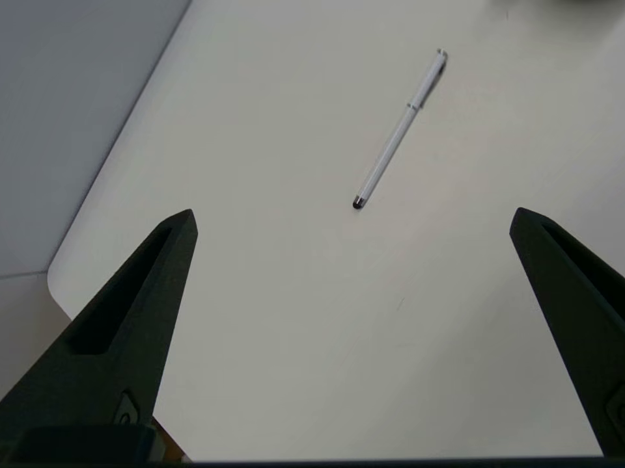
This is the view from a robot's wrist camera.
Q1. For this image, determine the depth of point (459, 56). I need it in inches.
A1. Somewhere near 12.4 in.

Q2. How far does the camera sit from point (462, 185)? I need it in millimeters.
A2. It's 318 mm away.

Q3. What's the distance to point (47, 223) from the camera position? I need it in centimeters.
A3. Roughly 46.5 cm.

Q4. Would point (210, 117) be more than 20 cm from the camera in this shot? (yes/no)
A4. Yes.

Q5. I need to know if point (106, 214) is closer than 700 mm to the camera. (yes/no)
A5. Yes.

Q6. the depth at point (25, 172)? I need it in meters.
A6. Looks like 0.405 m.

